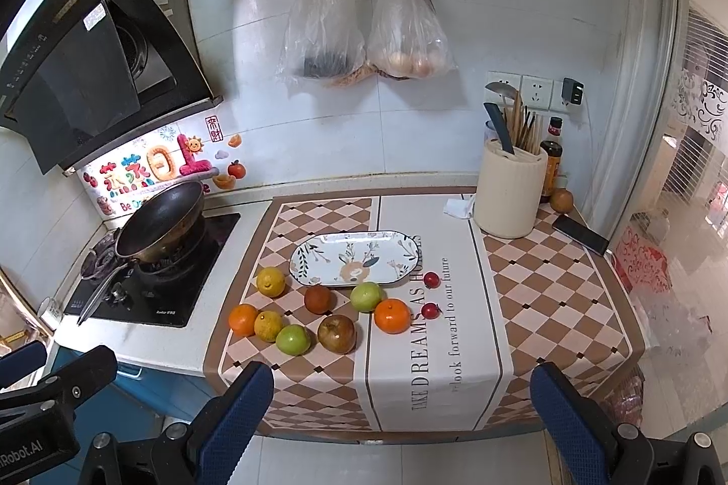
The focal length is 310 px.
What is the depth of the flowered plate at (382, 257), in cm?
67.1
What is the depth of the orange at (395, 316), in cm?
54.2
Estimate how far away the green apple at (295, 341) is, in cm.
51.7
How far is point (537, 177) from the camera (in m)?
0.58
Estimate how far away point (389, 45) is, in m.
0.50
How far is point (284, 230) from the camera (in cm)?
75.8
